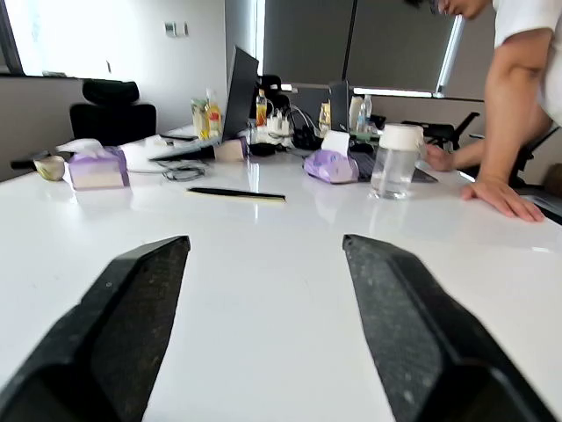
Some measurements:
Input: Sliding the thin black strip away from the white lid? Push it right or left, as the camera sees it?
Output: left
Input: Should the operator aim the camera further left or right to push the white lid out of the frame sooner?
Output: left
